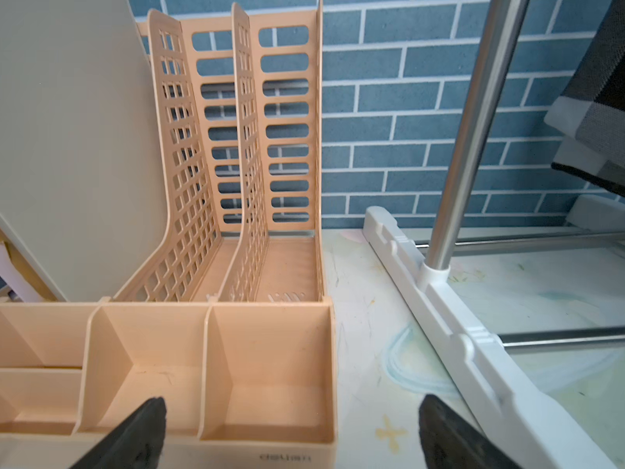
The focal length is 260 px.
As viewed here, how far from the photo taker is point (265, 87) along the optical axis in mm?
377

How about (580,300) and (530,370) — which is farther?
(580,300)

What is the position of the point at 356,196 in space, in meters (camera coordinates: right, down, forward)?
(0.074, -0.060, 0.476)

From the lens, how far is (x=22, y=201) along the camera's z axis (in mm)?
163

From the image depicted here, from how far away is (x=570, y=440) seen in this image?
16.4cm

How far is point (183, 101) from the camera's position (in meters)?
0.293

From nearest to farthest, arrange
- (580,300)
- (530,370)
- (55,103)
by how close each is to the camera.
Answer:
(55,103) < (530,370) < (580,300)

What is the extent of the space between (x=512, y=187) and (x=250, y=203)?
47.0cm

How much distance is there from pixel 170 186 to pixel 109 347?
14.9 cm

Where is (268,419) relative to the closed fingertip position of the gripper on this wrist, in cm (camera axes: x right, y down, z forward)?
(-2.6, 7.6, 9.9)

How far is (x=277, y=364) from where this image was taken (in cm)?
19.8

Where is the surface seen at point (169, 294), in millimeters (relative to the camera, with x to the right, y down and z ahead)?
(-147, 58, 254)

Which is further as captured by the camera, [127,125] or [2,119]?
[127,125]

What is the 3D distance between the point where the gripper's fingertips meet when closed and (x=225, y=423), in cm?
13.4

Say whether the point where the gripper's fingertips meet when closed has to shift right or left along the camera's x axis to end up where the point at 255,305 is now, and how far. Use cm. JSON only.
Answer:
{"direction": "left", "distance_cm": 3.0}

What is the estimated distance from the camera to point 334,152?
0.434m

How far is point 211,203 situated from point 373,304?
0.260 metres

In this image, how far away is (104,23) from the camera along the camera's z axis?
24.0 centimetres

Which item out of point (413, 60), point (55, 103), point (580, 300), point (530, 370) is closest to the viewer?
point (55, 103)

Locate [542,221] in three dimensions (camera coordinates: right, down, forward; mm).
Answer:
(424, -21, 529)

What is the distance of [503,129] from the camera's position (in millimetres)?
454

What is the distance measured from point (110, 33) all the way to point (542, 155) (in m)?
0.618

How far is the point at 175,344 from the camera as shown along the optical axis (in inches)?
7.38

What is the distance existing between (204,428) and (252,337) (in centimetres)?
5.8

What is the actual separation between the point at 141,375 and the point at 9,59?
228mm

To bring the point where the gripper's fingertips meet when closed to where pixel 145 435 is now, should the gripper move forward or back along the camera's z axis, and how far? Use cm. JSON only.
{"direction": "back", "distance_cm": 2.1}

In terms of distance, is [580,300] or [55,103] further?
[580,300]
